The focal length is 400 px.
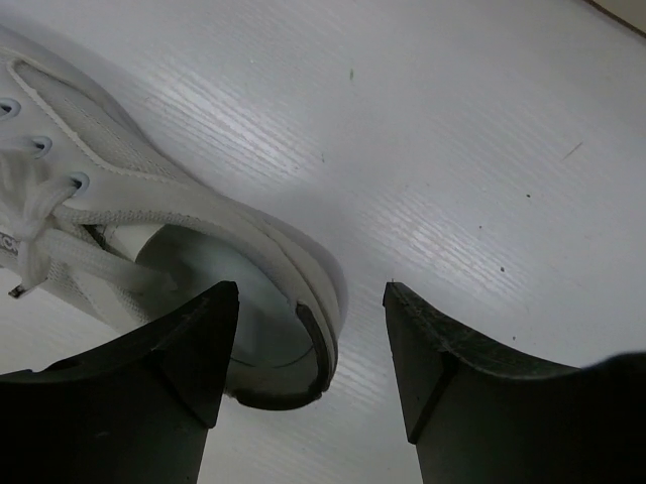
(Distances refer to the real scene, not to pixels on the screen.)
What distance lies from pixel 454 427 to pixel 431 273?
14.3 centimetres

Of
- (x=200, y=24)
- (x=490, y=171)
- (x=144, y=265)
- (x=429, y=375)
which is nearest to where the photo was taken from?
(x=429, y=375)

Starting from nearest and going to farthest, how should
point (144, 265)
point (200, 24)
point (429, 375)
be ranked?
point (429, 375), point (144, 265), point (200, 24)

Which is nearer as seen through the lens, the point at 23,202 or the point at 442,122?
the point at 23,202

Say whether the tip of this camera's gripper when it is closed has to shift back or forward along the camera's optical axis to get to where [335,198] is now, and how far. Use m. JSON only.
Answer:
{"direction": "forward", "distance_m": 0.055}

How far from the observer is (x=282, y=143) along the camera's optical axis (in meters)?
0.20

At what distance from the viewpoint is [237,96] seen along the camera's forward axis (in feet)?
0.64

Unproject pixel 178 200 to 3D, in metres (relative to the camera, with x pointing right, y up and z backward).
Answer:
(-0.048, 0.015, -0.128)

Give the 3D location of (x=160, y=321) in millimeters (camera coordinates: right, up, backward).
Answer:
(-44, -19, -104)

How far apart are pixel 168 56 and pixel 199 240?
9.0 centimetres

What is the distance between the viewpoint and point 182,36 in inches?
7.46

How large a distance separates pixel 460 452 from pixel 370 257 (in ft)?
0.46

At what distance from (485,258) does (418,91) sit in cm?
9.6

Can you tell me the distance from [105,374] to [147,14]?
7.32 inches

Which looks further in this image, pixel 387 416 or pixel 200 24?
pixel 387 416

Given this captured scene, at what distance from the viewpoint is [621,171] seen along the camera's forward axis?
0.22 m

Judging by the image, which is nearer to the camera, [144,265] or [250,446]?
[144,265]

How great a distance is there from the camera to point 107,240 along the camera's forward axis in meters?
0.12

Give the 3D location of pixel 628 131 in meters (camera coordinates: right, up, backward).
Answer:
(0.166, 0.064, -0.214)

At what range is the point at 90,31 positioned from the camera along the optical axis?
18.6cm

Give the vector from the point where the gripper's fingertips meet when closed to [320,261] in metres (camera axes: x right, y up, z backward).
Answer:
(0.003, 0.009, -0.059)

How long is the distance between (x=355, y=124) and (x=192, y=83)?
0.08m

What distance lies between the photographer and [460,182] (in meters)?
0.21

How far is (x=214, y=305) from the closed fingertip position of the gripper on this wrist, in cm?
3.9

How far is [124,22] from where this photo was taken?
18.7 cm

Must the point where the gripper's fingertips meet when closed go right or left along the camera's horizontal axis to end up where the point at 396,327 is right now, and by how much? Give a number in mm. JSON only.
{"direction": "right", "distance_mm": 31}

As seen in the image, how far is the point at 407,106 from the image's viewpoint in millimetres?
202
